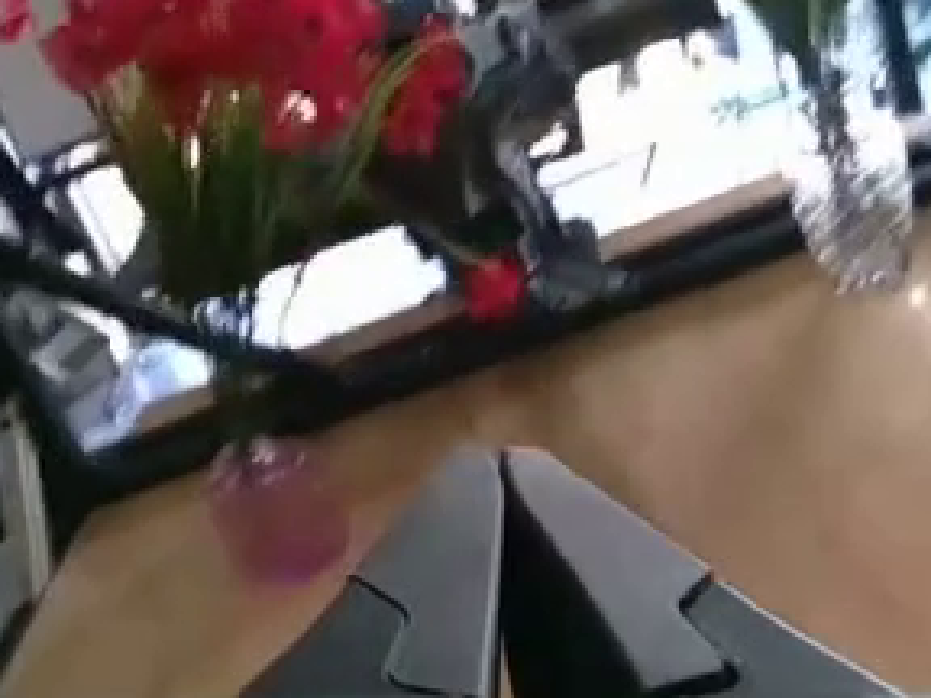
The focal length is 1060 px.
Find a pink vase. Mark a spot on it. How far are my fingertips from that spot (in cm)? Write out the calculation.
Where the fingertips would meet: at (518, 491), depth ~ 10.9 cm
Pink vase: at (282, 521), depth ~ 59.7 cm
Ahead = object depth - fingertip depth = 59.7 - 10.9 = 48.8 cm
Right of the fingertips ~ -8.6 cm
Down from the fingertips ~ 10.1 cm
Total distance = sqrt(ahead**2 + right**2 + down**2) = sqrt(48.8**2 + (-8.6)**2 + 10.1**2) = 50.6 cm
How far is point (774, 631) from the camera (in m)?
0.068
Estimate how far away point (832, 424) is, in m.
0.547
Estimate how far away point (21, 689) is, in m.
0.616
